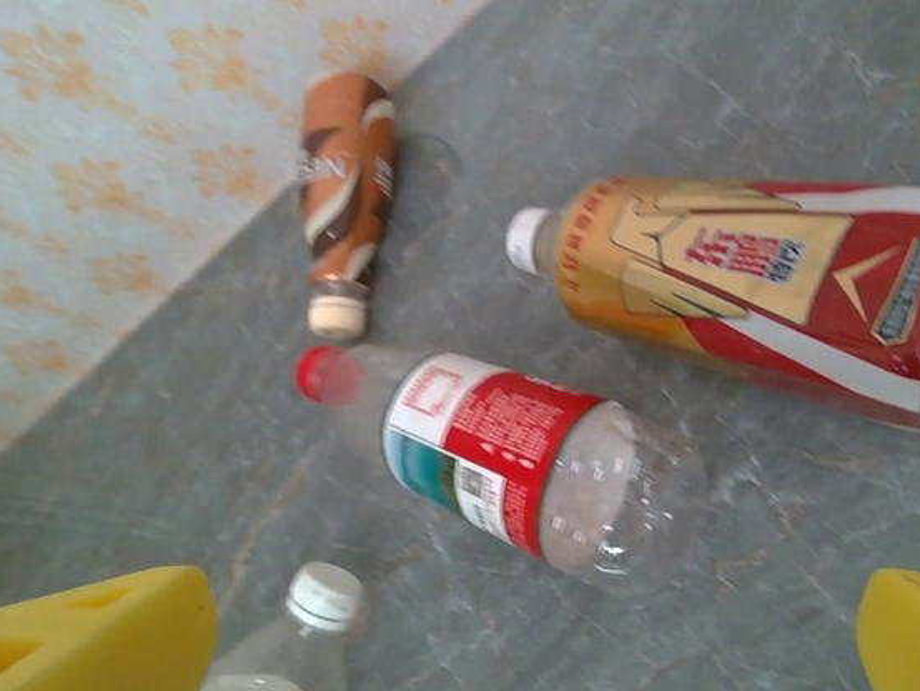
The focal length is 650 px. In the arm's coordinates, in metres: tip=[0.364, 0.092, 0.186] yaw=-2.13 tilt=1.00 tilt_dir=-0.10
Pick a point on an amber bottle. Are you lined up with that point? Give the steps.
Amber bottle: pixel (761, 278)
Spot straight below the gripper: (816, 617)
Error right in the image ≈ 0.014 m (measured in the arm's xy plane; from this camera angle, the point appears left of the landing spot)
Error up in the image ≈ 0.098 m
Image right, in the arm's axes = (cos(yaw), sin(yaw)) = (cos(-2.13), sin(-2.13)) = (-0.531, -0.848)
Image up, in the arm's axes = (-sin(yaw), cos(yaw)) = (0.848, -0.531)
Move = error right × image right + error up × image up = 0.014 × (-0.531, -0.848) + 0.098 × (0.848, -0.531) = (0.076, -0.064) m
Goal = tip + move = (0.364, 0.092) + (0.076, -0.064) = (0.440, 0.028) m
Distance to move = √(0.076² + (-0.064)²) = 0.099 m
Lined up (within 0.02 m)? 0.099 ≥ 0.02, so no
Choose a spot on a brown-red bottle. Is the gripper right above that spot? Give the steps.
Brown-red bottle: pixel (345, 195)
Spot straight below the gripper: (816, 617)
Error right in the image ≈ -0.217 m
Error up in the image ≈ 0.236 m
Image right, in the arm's axes = (cos(yaw), sin(yaw)) = (cos(-2.13), sin(-2.13)) = (-0.531, -0.848)
Image up, in the arm's axes = (-sin(yaw), cos(yaw)) = (0.848, -0.531)
Move = error right × image right + error up × image up = -0.217 × (-0.531, -0.848) + 0.236 × (0.848, -0.531) = (0.315, 0.059) m
Goal = tip + move = (0.364, 0.092) + (0.315, 0.059) = (0.679, 0.151) m
Distance to move = √(0.315² + 0.059²) = 0.320 m
Lined up (within 0.02 m)? 0.320 ≥ 0.02, so no
